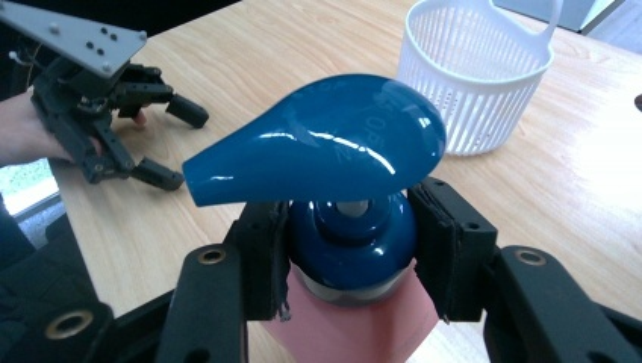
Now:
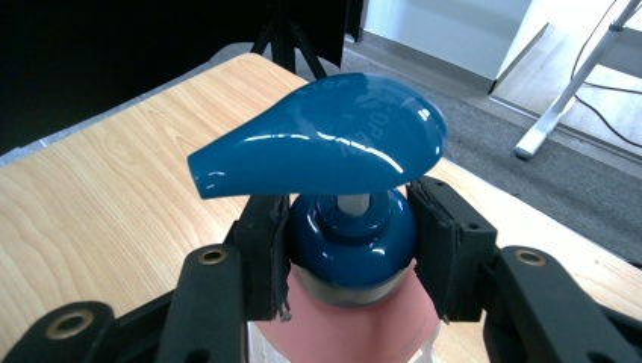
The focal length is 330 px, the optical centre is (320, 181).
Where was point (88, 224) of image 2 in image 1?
[247, 55]
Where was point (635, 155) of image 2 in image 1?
out of view
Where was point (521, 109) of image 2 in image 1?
hidden
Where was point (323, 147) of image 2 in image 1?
moved
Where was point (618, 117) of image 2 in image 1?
out of view
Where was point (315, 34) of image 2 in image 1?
out of view
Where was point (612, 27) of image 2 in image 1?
out of view
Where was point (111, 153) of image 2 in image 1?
[253, 18]
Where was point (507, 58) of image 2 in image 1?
[595, 8]
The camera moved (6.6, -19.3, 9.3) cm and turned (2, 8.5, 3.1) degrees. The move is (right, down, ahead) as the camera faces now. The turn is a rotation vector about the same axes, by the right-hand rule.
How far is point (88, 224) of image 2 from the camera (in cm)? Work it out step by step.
Same point in image 1: (247, 55)
Lens distortion: small
With the camera's turn undone = (247, 55) rotated by (-2, -8.5, -3.1) degrees = (188, 68)
Disparity in y = 68 - 224 = -156 px
Pixels from centre = 68 - 181 = -113 px
Depth = (focal length × move down - pixels from centre × move ahead) / disparity = (330 × (-19.3) - (-113) × 9.3) / (-156) = (-6369 - (-1050.9)) / (-156) = -5318.1 / (-156) = 34.1 cm
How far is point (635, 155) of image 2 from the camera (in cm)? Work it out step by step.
Same point in image 1: out of view, so can't triangulate
Estimated depth ≈ 130.7 cm
